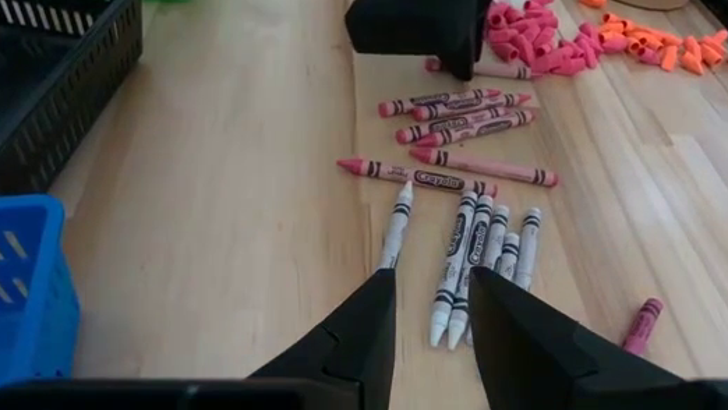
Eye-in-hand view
If the wrist turned the camera away from the magenta crayon at (646, 317), would it be turning left or right?
left

Tapping the black basket at (45, 6) on its left edge sends it which way, toward the centre or away from the centre of the image?
toward the centre

